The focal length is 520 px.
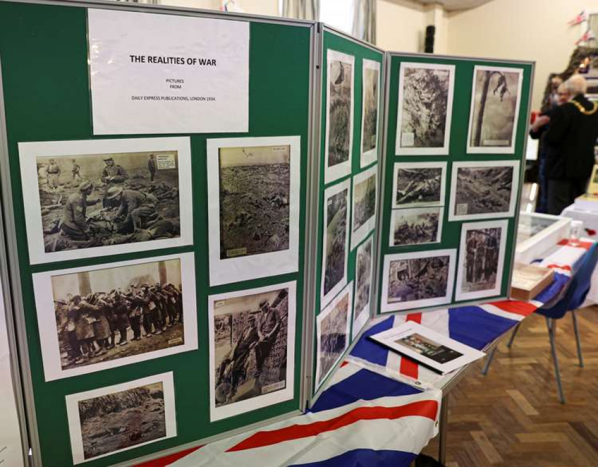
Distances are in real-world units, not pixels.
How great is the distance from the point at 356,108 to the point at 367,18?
14.5 feet

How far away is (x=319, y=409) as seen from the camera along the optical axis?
147cm

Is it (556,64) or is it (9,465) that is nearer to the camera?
(9,465)

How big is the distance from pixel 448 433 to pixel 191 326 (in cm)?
163

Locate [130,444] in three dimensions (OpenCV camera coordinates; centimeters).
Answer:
(-40, 50, 124)

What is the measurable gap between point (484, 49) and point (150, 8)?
7198 mm

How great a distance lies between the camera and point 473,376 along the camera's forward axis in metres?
2.88

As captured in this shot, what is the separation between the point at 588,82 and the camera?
5.94 metres

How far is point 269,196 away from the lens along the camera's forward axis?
1.26m

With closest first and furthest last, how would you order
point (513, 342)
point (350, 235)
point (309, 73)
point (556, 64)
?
1. point (309, 73)
2. point (350, 235)
3. point (513, 342)
4. point (556, 64)

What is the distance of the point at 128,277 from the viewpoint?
1.12 meters

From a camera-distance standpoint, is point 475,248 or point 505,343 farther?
point 505,343

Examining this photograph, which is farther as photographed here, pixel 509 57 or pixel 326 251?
pixel 509 57

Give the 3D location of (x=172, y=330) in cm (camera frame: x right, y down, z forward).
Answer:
(-29, 23, 121)

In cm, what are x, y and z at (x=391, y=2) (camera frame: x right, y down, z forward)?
(117, -290, 654)

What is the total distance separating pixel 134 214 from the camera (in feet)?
3.59

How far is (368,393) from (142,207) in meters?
0.88

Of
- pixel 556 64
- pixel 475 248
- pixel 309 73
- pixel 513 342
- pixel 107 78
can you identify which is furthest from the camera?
pixel 556 64

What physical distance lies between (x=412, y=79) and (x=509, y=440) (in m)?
1.64

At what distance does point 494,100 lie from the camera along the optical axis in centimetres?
202

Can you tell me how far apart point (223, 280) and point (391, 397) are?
65cm

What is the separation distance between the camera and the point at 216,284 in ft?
4.04

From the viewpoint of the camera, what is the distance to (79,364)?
3.67 ft
